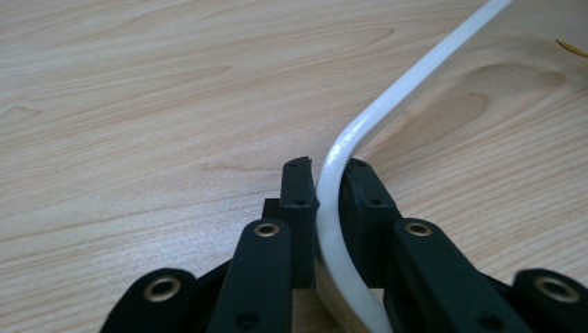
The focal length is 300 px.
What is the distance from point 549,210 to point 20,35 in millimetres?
276

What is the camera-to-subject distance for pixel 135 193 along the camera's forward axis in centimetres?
12.0

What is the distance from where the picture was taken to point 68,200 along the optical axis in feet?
0.39

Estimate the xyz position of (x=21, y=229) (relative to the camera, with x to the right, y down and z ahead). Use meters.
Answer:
(-0.102, 0.023, 0.112)

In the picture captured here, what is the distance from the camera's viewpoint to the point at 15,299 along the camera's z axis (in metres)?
0.10

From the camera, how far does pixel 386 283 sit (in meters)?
0.08

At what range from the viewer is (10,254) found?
0.351 ft

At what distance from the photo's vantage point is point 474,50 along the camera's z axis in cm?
16.9

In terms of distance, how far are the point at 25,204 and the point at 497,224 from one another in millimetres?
184

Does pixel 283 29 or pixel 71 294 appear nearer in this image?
pixel 71 294

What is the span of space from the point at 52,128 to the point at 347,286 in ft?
0.48

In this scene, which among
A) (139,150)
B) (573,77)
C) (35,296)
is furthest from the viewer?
(573,77)

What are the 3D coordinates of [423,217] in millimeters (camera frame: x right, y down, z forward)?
(50, 19, 117)

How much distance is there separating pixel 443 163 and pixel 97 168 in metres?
0.15

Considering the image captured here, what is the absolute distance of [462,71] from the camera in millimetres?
160

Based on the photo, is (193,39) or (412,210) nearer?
(412,210)

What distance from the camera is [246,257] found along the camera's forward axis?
0.06 m

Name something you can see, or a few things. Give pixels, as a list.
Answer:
- ring (416, 77)
